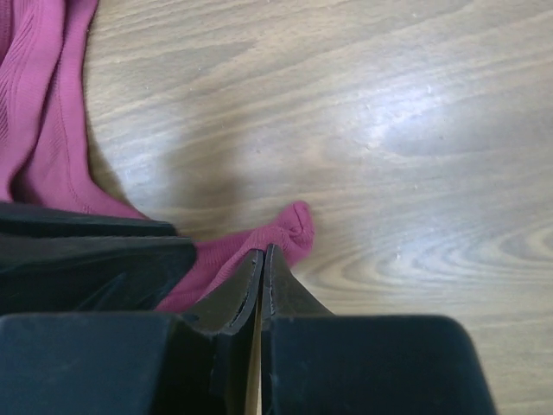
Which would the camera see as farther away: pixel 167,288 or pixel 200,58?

pixel 200,58

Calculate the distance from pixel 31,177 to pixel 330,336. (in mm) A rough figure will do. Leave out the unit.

241

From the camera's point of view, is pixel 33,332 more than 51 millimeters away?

no

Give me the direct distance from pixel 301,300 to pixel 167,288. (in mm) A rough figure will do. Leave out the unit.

80

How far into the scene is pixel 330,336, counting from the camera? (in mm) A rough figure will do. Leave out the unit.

32

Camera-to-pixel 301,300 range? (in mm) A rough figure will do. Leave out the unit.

86

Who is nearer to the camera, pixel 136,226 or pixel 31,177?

pixel 136,226

